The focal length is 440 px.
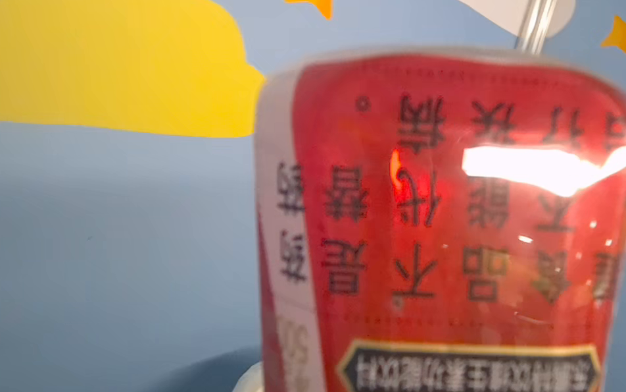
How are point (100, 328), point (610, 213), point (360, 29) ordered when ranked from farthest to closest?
point (360, 29)
point (100, 328)
point (610, 213)

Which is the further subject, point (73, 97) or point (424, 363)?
point (73, 97)

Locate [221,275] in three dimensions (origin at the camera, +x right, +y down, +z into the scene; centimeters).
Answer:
(-8.8, 8.0, 50.1)

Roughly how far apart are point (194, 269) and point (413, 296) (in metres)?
0.44

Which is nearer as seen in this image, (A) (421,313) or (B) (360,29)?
(A) (421,313)

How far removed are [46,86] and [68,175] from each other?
2.47 inches

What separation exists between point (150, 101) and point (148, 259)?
5.38 inches

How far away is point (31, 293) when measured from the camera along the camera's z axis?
0.40 meters

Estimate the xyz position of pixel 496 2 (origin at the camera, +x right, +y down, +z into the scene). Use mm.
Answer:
(266, -258, 596)

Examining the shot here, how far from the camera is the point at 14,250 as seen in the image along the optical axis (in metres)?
0.38

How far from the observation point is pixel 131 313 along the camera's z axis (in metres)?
0.46

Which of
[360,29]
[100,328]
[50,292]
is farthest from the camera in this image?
[360,29]

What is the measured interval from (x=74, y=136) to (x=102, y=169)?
3.2 centimetres

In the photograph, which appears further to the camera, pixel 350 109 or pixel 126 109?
pixel 126 109

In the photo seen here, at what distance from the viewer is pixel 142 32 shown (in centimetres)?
36.8

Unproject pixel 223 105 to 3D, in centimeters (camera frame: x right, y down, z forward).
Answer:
(-7.3, -7.4, 42.6)

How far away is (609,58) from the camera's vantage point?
1.970 feet

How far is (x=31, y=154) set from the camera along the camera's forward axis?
362 mm

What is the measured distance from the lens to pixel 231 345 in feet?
1.79

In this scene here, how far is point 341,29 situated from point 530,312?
448mm

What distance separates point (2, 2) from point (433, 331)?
13.90 inches

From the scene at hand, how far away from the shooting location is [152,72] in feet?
1.26

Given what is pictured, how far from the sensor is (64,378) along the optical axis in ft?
1.46
